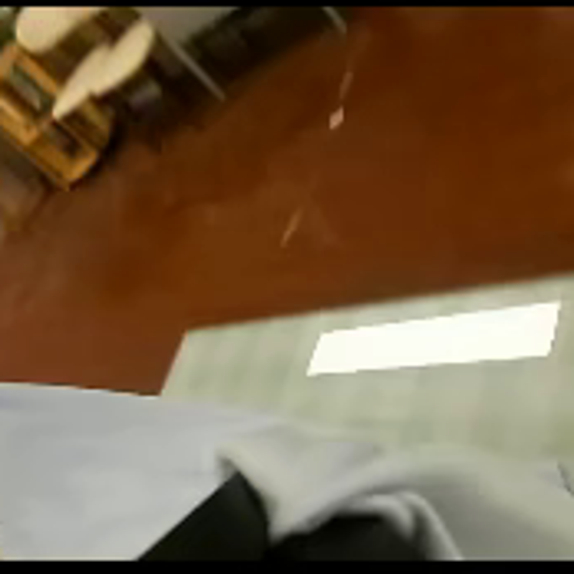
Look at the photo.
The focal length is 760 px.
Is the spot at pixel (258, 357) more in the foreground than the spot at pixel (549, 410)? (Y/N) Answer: N
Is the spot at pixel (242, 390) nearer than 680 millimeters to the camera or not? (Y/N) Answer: N
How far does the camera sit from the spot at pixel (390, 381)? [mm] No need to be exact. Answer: About 765 millimeters
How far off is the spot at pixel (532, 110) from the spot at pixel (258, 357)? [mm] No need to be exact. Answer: About 1086 millimeters
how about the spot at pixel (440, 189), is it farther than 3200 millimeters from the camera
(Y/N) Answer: N
